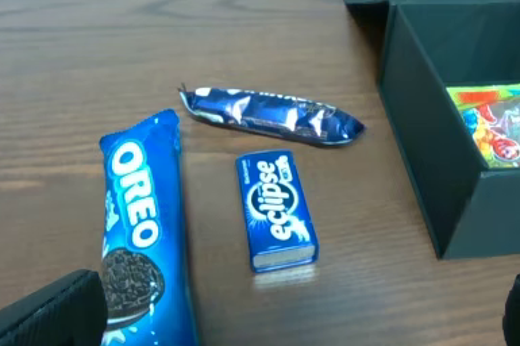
Input: For alignment with the glossy blue Oreo roll at <150, 343>, how should the TCP move across and up or down in its own frame, in inches?
Output: Left by 2.5 in, then down by 3.5 in
Input: If the hand keeps moving straight where it points, how far until the fingertips are level with the glossy blue Oreo roll at <150, 343>, in inches?
Output: 2.3 in
